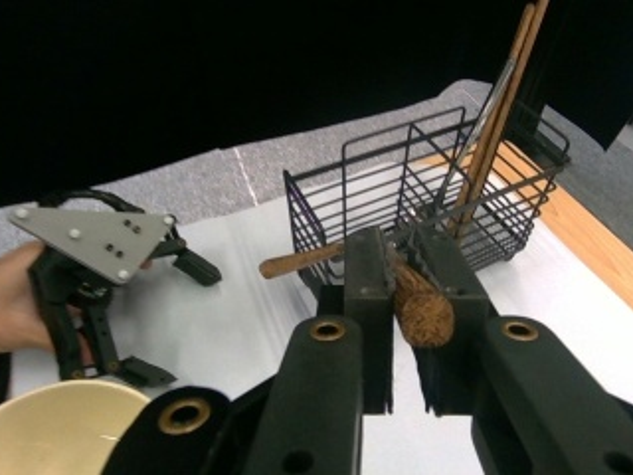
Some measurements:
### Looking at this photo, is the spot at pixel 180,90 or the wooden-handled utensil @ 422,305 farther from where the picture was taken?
the spot at pixel 180,90

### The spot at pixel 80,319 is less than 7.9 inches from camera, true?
no

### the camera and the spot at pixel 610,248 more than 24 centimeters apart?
yes

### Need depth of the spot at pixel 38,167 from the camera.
106.6 centimeters

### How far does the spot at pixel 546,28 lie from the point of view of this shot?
120.9 centimeters

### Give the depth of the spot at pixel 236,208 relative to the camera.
136.0 centimeters

